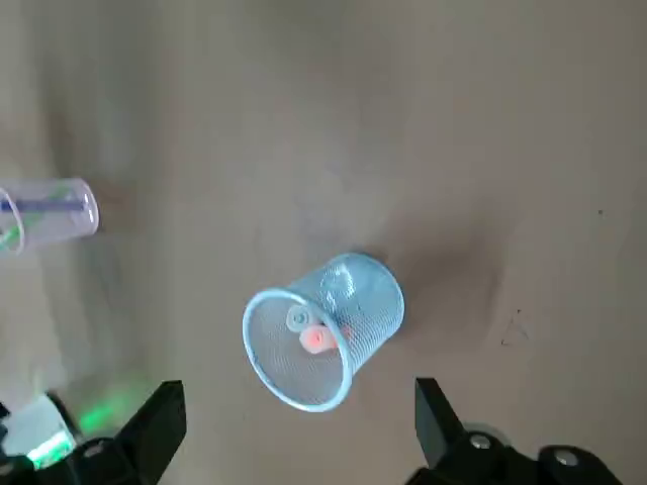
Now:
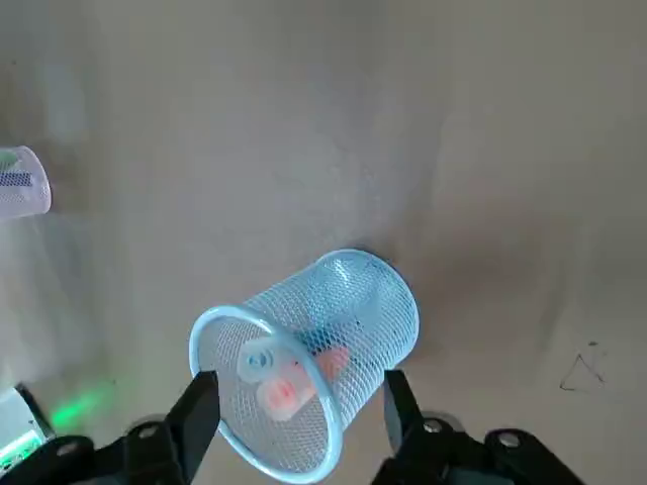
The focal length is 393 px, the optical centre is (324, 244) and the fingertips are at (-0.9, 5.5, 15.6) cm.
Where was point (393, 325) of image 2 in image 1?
[385, 308]
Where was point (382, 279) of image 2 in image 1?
[376, 274]
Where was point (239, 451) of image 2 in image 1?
[274, 392]
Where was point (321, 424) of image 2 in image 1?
[338, 367]
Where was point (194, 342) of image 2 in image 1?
[248, 317]
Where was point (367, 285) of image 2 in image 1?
[365, 279]
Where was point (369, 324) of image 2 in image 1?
[367, 309]
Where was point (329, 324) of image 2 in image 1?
[338, 309]
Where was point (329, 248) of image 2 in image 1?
[333, 252]
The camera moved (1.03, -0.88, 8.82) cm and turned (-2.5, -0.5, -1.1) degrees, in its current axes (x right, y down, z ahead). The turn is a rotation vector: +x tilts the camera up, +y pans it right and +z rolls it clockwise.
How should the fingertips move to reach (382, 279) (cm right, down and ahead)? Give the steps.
In image 1: (376, 274)
Lens distortion: small
Corrected for the turn = (376, 274) rotated by (2.5, 0.5, 1.1) degrees = (379, 258)
Parallax in y = 258 - 279 = -21 px
Pixels from centre = 258 - 244 = 14 px
Depth = (focal length * move down - pixels from centre * move ahead) / parallax = (393 * (-0.88) - 14 * 8.82) / (-21) = (-345.84 - 123.48) / (-21) = -469.32 / (-21) = 22.3 cm
Right of the camera = (x - centre x) * depth / focal length = (382 - 324) * 22.3 / 393 = 3.3 cm
Down from the camera = (y - centre y) * depth / focal length = (279 - 244) * 22.3 / 393 = 2.0 cm
Offset = (right, down, depth) - fingertips = (3.3, 2.0, 22.3) - (-0.9, 5.5, 15.6) = (4.2, -3.5, 6.7) cm
Would closing now pinch that exact spot? no
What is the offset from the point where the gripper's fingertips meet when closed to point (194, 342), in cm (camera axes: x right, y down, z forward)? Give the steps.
In image 1: (248, 317)
Lens distortion: small
Corrected for the turn = (248, 317) rotated by (2.5, 0.5, 1.1) degrees = (251, 298)
Parallax in x = 251 - 194 = 57 px
Pixels from centre = 251 - 324 = -73 px
Depth = (focal length * move right - pixels from centre * move ahead) / parallax = (393 * 1.03 - (-73) * 8.82) / 57 = (404.79 - (-643.86)) / 57 = 1048.65 / 57 = 18.4 cm
Right of the camera = (x - centre x) * depth / focal length = (194 - 324) * 18.4 / 393 = -6.1 cm
Down from the camera = (y - centre y) * depth / focal length = (342 - 244) * 18.4 / 393 = 4.6 cm
Offset = (right, down, depth) - fingertips = (-6.1, 4.6, 18.4) - (-0.9, 5.5, 15.6) = (-5.2, -0.9, 2.8) cm
Would closing now pinch that exact spot? no
